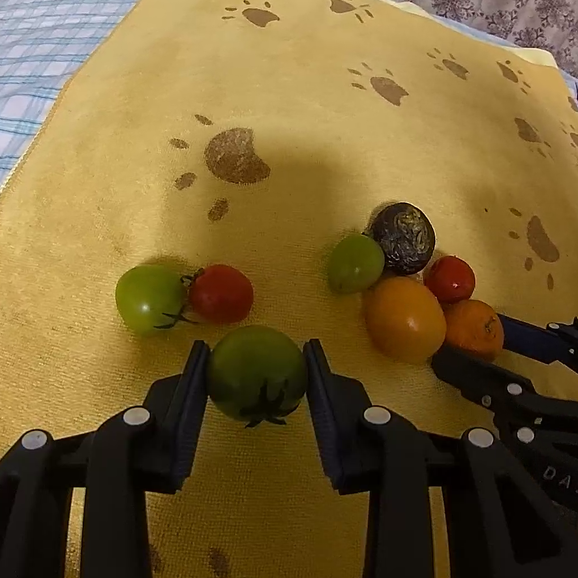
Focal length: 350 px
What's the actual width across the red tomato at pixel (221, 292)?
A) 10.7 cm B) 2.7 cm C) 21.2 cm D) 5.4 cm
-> B
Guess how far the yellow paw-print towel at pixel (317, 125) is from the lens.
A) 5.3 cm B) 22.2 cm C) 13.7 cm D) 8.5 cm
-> B
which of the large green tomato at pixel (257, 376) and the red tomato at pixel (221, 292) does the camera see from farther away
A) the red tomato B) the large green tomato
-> A
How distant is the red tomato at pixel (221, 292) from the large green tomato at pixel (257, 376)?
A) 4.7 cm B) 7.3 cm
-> A
